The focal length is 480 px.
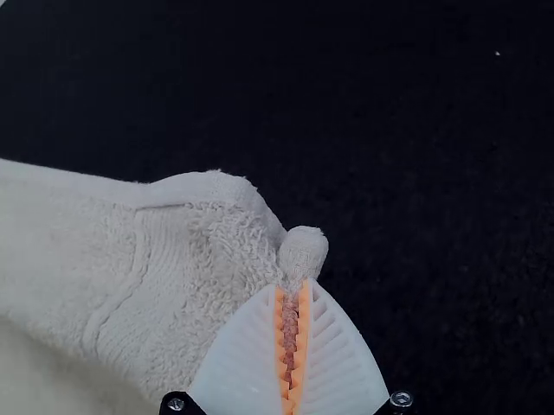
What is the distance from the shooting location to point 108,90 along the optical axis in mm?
328

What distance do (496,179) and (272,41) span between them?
17.0 centimetres

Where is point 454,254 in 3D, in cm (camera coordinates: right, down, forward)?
(7.4, 1.7, 19.6)

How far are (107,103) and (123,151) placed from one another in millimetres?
58

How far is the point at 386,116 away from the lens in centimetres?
24.0

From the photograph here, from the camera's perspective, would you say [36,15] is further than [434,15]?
Yes

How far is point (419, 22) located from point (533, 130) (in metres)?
0.106

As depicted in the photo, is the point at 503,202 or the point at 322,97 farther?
the point at 322,97

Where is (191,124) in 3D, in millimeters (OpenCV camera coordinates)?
(-55, -55, 279)

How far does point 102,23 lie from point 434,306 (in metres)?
0.380

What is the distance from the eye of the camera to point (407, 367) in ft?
0.590

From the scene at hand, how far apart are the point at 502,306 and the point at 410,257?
0.157 ft

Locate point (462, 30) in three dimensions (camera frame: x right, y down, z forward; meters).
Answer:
(0.110, -0.114, 0.254)

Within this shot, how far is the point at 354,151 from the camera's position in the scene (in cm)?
23.5

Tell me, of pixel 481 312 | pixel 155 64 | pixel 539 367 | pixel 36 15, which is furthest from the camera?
pixel 36 15

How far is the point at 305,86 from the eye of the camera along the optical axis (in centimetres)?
26.6

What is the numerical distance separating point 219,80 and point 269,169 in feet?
0.274

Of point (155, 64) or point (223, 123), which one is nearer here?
point (223, 123)

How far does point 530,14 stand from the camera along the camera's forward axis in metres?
0.246

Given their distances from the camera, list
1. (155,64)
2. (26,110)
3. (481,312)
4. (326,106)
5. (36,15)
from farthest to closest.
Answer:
(36,15), (26,110), (155,64), (326,106), (481,312)

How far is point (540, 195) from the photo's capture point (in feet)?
0.635

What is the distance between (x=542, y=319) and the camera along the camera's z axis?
6.65 inches

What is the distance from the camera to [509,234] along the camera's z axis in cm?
19.1
